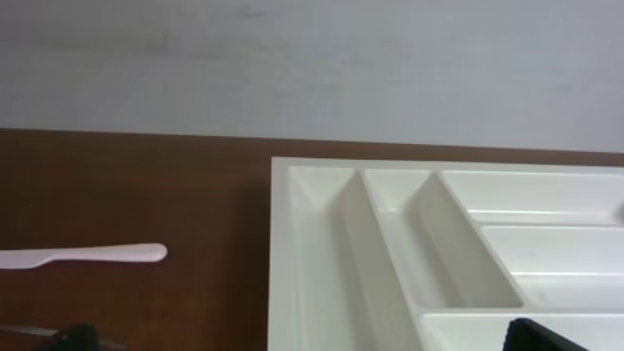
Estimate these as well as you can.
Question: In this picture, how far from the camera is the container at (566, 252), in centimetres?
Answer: ~38.6cm

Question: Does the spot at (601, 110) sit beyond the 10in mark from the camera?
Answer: yes

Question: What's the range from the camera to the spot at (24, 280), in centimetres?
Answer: ~33.4cm

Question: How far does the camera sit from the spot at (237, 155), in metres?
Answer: ~0.564m

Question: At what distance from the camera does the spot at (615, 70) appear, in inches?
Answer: ~24.1in

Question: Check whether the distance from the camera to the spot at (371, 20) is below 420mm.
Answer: no

